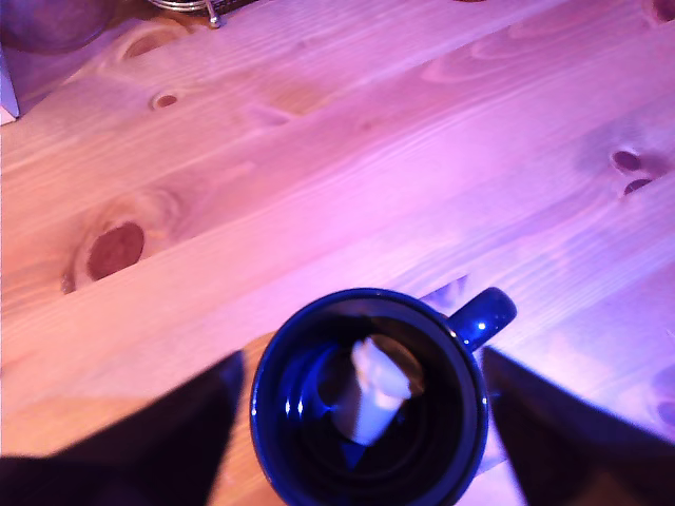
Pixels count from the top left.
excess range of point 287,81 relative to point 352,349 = 7.8 centimeters
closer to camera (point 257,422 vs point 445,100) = point 257,422
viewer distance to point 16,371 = 26.3 centimeters
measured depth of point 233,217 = 28.9 centimeters
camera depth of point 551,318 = 26.7 centimeters
